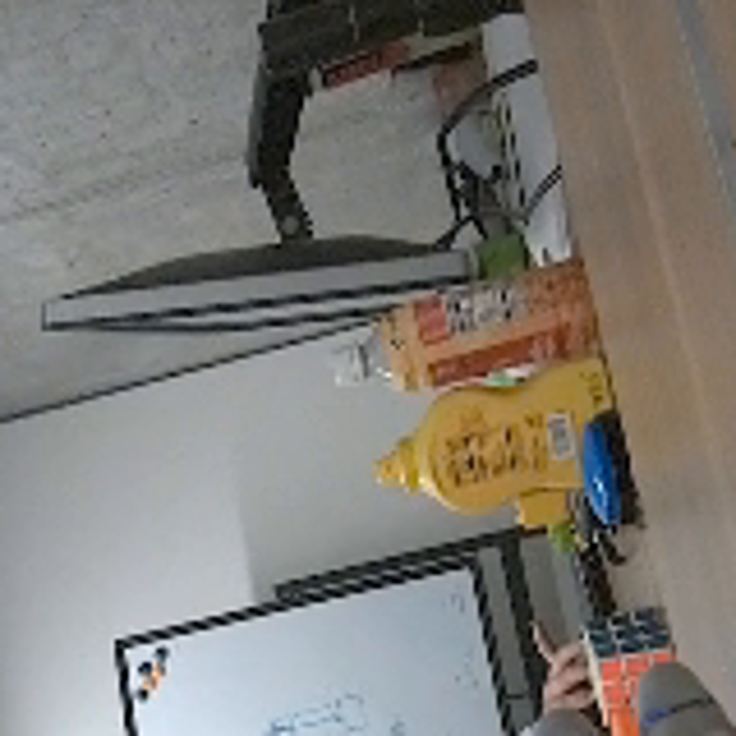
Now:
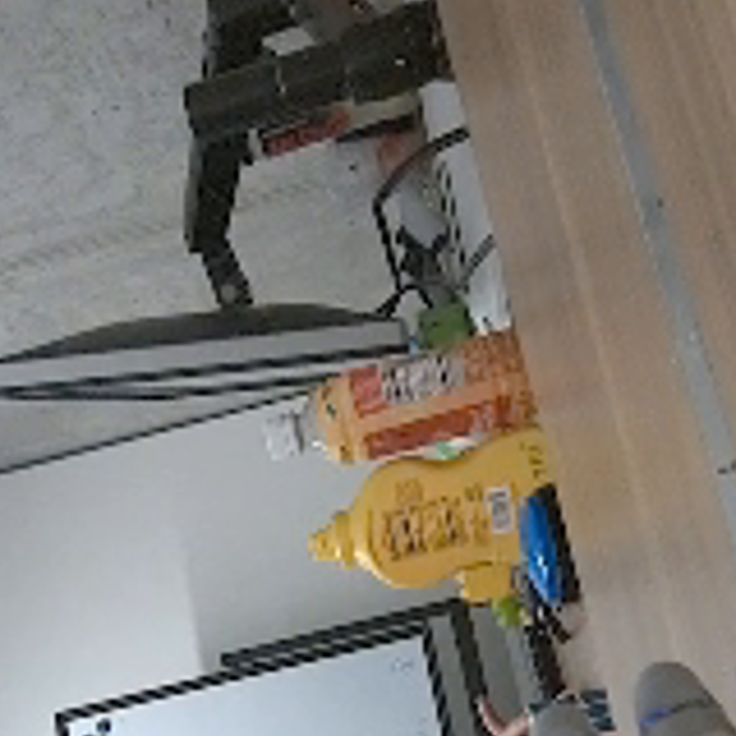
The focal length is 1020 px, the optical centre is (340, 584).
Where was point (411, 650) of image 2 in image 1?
[461, 584]
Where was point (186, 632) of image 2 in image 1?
[240, 562]
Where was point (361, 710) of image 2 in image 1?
[409, 644]
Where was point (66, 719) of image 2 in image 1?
[126, 646]
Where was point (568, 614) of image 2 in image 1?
[626, 537]
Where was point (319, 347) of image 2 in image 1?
[385, 278]
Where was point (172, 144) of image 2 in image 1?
[228, 76]
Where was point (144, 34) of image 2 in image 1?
out of view
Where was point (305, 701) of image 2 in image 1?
[356, 632]
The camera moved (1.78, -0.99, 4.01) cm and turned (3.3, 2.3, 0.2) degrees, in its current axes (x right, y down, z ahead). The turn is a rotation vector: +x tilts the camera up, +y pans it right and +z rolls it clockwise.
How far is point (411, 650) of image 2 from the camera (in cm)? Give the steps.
Same point in image 1: (461, 584)
Lens distortion: small
With the camera's turn undone = (461, 584) rotated by (-3.3, -2.3, -0.2) degrees = (420, 642)
Parallax in x = 420 − 411 = 9 px, too small to triangulate
Depth by eye ≈ 196.9 cm
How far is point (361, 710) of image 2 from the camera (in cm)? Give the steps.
Same point in image 1: (409, 644)
Lens distortion: small, but non-square pixels can throw off triangulation
Depth by eye ≈ 195.6 cm
